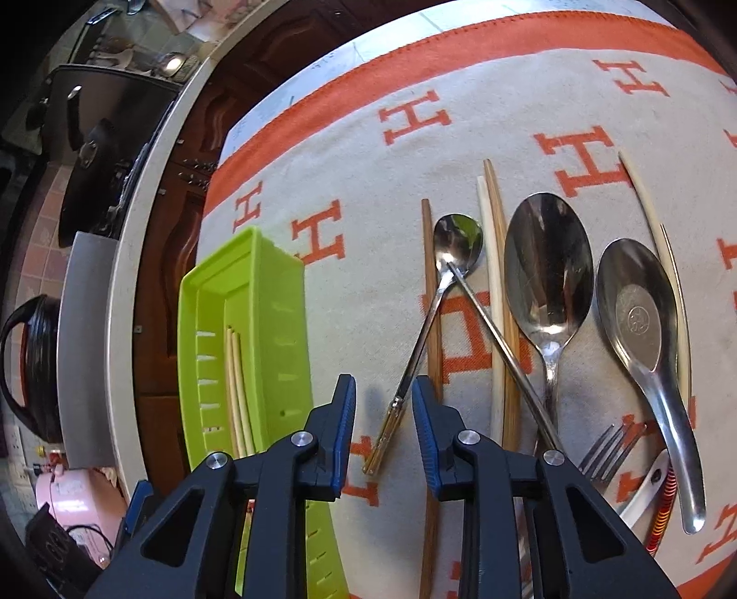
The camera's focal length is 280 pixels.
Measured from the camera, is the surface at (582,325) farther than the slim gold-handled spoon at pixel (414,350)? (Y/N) N.
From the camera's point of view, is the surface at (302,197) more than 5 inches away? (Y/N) Y.
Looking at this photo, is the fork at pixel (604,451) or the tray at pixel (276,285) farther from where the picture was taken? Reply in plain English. The tray is the farther one.
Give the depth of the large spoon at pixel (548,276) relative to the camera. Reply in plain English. Roughly 3.7 inches from the viewpoint.
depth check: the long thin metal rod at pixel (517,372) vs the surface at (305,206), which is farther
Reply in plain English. The surface at (305,206) lies farther out.
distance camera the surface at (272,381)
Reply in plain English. Maybe 5.6 inches.
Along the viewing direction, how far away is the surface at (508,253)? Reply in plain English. Looks like 4.1 inches.
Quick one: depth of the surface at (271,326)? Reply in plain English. 5.9 inches or so.
